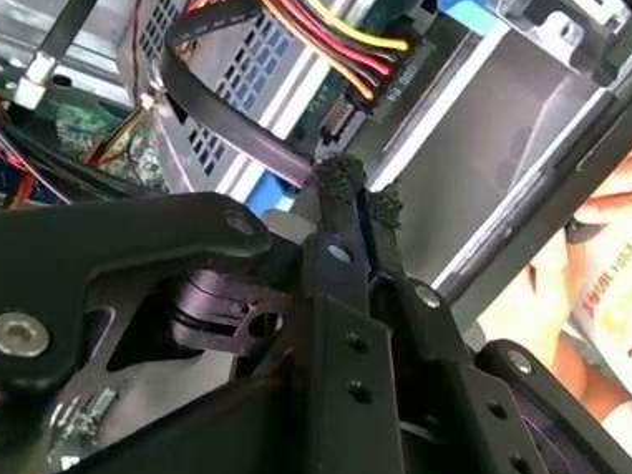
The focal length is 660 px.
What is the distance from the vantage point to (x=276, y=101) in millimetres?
191

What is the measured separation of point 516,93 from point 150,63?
0.138m

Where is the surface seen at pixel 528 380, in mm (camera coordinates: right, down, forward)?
(36, 25, 113)

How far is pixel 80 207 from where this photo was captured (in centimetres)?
9.5

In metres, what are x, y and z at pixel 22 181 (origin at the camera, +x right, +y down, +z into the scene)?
(-0.122, -0.023, 0.269)

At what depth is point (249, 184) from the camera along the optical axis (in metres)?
0.196

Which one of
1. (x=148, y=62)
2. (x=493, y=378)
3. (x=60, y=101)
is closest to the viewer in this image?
(x=493, y=378)

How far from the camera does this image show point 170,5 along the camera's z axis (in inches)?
10.13

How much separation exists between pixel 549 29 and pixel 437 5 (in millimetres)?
36

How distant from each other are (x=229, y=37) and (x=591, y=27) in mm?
111

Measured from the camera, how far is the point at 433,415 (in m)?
0.096

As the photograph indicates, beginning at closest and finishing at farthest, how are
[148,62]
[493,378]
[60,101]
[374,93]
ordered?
[493,378] → [374,93] → [148,62] → [60,101]

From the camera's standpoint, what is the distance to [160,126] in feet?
0.812

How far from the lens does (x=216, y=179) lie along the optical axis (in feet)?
0.682

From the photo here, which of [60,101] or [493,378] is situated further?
[60,101]

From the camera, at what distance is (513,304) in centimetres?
51.3

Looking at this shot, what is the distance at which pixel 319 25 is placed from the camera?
0.550ft

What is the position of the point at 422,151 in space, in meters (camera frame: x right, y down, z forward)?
(0.044, -0.035, 0.277)

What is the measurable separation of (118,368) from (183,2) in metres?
0.181

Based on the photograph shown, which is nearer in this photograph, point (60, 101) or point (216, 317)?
point (216, 317)

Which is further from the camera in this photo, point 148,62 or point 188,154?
point 148,62

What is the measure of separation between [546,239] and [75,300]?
0.185 meters

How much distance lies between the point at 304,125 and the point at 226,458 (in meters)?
0.131
